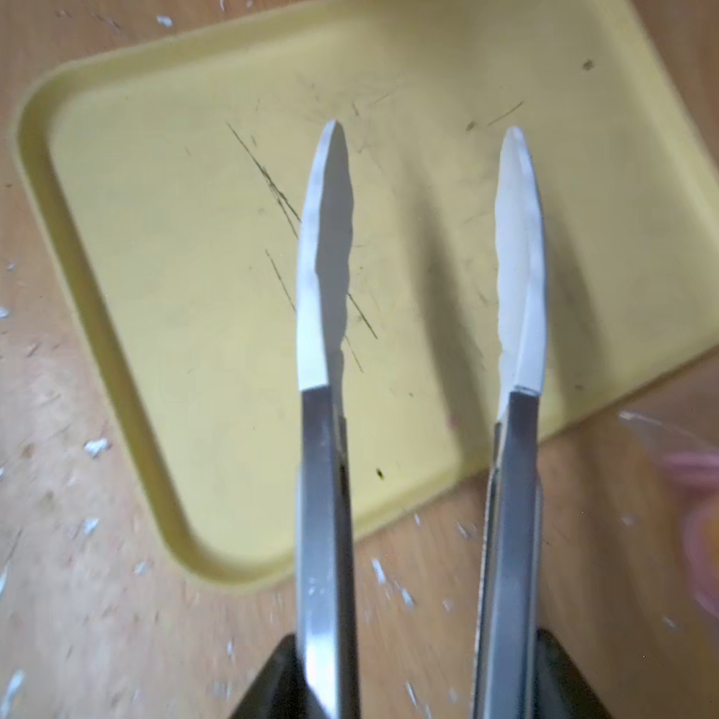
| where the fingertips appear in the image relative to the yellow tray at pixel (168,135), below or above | below |
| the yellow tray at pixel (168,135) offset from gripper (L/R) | 0.109 meters to the left |
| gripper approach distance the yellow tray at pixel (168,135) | 0.177 meters |
